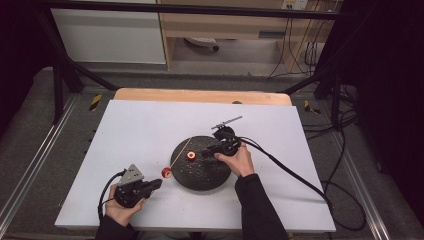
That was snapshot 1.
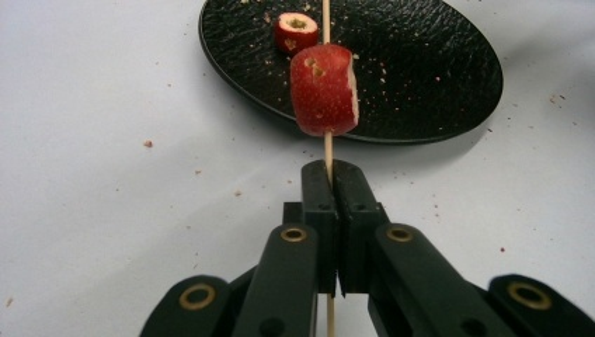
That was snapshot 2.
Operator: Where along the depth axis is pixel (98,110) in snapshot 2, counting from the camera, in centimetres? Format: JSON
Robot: {"value_cm": 16.9}
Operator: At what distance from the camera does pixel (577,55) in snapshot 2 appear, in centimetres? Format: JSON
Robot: {"value_cm": 27.8}
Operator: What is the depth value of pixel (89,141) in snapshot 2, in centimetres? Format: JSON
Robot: {"value_cm": 15.6}
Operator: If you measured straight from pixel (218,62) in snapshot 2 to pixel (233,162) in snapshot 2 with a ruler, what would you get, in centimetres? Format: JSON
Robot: {"value_cm": 5.8}
